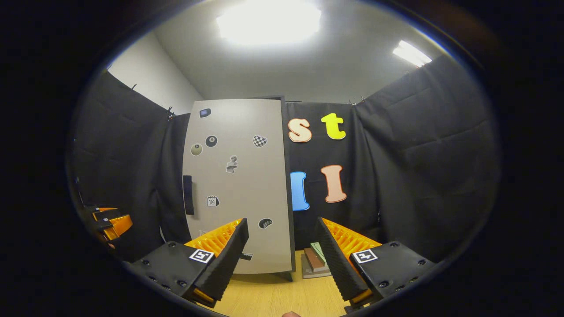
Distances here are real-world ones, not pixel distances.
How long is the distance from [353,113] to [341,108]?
0.120 meters

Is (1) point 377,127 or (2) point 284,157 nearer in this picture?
(2) point 284,157

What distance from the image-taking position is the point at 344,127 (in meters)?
1.023

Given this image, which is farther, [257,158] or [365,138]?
[365,138]

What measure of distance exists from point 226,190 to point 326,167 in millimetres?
705

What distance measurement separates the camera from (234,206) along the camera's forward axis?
393 mm

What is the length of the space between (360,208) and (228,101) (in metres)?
1.048

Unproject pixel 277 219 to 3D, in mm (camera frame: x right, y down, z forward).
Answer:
(-15, 201, 399)

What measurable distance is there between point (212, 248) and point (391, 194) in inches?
37.80

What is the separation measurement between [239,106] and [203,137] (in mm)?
187

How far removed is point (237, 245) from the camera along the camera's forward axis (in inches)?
4.04

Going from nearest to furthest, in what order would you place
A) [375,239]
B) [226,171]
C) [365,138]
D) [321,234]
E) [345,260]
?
[345,260] → [321,234] → [226,171] → [375,239] → [365,138]

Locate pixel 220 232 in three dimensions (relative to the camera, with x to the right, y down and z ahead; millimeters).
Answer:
(-58, 74, 106)

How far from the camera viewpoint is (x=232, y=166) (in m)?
0.422

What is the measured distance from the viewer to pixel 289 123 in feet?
3.337

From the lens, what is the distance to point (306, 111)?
1079mm

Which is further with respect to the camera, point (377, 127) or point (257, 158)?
point (377, 127)

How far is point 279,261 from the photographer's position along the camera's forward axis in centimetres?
36.0

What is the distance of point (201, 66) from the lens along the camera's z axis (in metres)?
1.382

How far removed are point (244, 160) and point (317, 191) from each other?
60.7 cm

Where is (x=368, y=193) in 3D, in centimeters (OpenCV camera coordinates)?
(58.8, 24.8, 82.4)

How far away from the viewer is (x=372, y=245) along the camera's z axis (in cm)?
7.2

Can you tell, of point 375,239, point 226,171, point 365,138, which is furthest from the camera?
point 365,138
